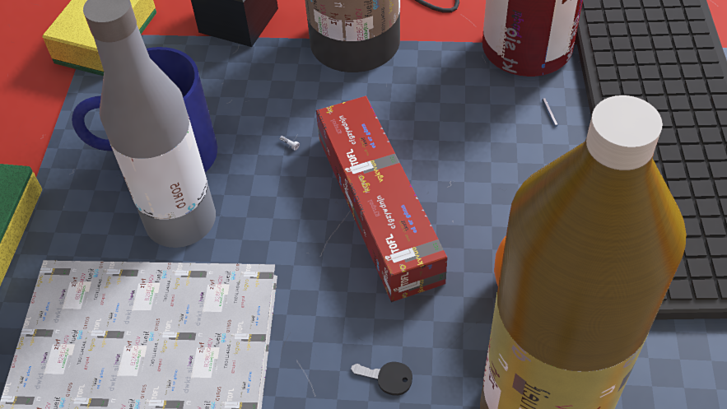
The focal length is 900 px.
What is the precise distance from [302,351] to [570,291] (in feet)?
0.964

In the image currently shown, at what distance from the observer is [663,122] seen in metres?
0.778

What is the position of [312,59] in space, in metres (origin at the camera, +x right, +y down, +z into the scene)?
(-0.049, -0.139, 0.864)

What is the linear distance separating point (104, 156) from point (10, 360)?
202 mm

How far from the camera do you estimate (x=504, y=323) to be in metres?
0.510

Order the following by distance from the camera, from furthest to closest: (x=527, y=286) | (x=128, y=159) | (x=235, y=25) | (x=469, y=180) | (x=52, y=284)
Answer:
(x=235, y=25) > (x=469, y=180) > (x=52, y=284) > (x=128, y=159) > (x=527, y=286)

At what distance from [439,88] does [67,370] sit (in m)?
0.407

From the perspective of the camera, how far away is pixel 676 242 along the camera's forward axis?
0.436 m

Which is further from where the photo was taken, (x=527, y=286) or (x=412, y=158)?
(x=412, y=158)

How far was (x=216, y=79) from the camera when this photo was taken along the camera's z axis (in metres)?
0.853

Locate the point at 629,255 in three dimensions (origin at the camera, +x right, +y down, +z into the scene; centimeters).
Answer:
(12.4, 2.4, 42.1)

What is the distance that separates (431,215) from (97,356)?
28.5 centimetres

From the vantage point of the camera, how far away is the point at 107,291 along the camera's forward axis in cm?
69.7

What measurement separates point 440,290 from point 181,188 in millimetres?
215

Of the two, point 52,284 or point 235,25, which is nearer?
point 52,284

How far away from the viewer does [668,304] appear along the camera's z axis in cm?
67.6

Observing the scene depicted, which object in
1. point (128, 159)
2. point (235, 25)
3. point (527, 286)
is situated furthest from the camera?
point (235, 25)

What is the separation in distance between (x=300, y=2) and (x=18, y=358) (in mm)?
449

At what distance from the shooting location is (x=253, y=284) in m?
0.696

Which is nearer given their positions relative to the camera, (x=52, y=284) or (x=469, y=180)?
(x=52, y=284)

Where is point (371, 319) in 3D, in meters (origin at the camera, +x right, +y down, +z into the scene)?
(0.006, 0.089, 0.693)

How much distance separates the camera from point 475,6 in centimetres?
90.5

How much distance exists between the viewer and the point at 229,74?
85.7cm
